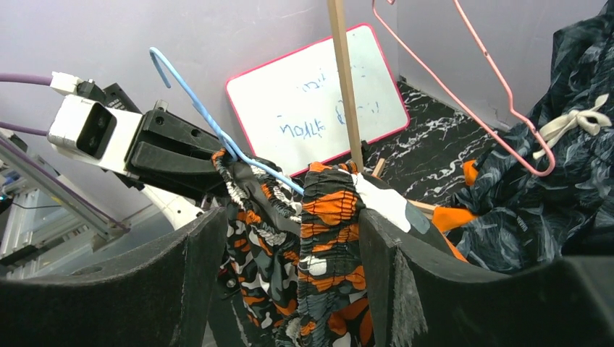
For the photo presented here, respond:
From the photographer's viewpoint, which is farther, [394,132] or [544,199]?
[394,132]

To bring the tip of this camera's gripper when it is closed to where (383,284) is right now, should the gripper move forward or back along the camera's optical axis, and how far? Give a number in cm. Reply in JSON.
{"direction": "back", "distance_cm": 4.7}

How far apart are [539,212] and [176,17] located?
78.1 centimetres

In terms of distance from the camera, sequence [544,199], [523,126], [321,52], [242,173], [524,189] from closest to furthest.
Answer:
1. [242,173]
2. [544,199]
3. [524,189]
4. [523,126]
5. [321,52]

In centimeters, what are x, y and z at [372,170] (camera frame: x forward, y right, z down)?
(81.9, 16.9, -1.7)

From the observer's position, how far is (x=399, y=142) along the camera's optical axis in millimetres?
864

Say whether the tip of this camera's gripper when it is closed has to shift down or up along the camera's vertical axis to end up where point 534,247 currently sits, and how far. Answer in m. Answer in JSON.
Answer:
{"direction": "down", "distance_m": 0.082}

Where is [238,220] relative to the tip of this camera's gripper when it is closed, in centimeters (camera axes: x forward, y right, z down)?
(14.7, -5.7, 2.3)

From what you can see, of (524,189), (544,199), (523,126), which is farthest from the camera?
(523,126)

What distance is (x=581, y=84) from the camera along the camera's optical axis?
1.466 feet

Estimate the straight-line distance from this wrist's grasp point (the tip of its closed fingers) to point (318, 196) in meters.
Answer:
0.02

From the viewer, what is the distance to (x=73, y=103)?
242 mm

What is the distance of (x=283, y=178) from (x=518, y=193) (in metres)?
0.50

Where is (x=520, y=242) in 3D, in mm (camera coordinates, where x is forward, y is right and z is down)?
(511, 350, 108)

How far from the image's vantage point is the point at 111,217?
0.83 m

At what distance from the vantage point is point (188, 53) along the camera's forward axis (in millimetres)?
740

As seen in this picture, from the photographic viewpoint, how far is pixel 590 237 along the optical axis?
1.059 ft

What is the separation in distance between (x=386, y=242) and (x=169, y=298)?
6.4 centimetres

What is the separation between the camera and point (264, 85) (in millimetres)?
816

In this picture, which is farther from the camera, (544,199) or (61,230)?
(61,230)

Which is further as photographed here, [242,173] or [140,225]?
[140,225]

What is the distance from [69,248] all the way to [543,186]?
1107mm

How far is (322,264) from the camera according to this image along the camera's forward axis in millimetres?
152

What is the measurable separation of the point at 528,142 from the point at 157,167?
0.64 metres

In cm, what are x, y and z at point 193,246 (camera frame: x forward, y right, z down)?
(10.2, -3.7, 2.3)

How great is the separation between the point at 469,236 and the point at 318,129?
0.44 metres

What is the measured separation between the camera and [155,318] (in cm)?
7.7
